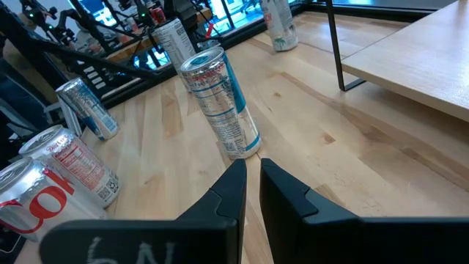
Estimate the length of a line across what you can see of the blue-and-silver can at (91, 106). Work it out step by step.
Actual span ≈ 5.2 cm
Endpoints: (79, 117), (98, 100)
Span in the image = √((98 − 79)² + (117 − 100)²) = 25 px
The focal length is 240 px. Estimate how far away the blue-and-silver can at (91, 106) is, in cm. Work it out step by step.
Depth = focal length × actual span / span in the image = 240 × 5.2 / 25 = 49.9 cm
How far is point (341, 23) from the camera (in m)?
0.541
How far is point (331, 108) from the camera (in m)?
0.304
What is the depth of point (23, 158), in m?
0.234
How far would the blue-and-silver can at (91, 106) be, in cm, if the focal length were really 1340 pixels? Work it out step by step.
Depth = focal length × actual span / span in the image = 1340 × 5.2 / 25 = 278.7 cm
